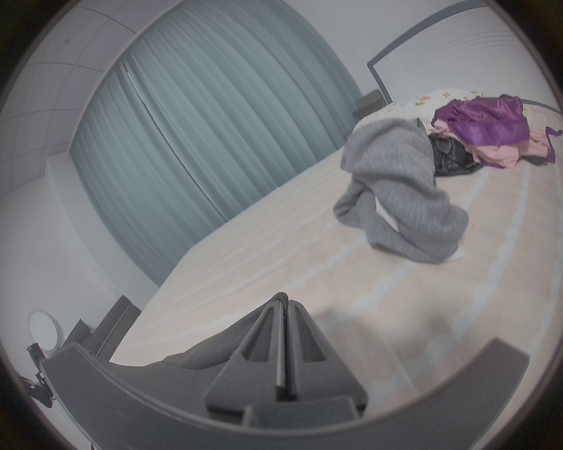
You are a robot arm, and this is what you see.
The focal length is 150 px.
- pixel (362, 98) distance from lens: 100.9 cm.
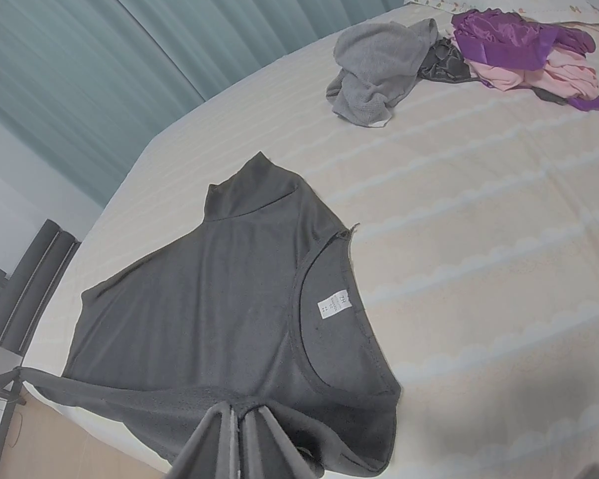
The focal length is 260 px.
- pixel (365, 122) distance from lens: 41.2 cm.
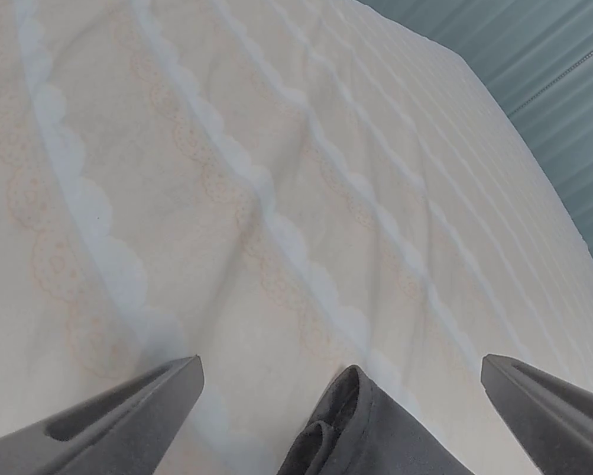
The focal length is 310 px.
- pixel (366, 300) distance from lens: 16.3 cm.
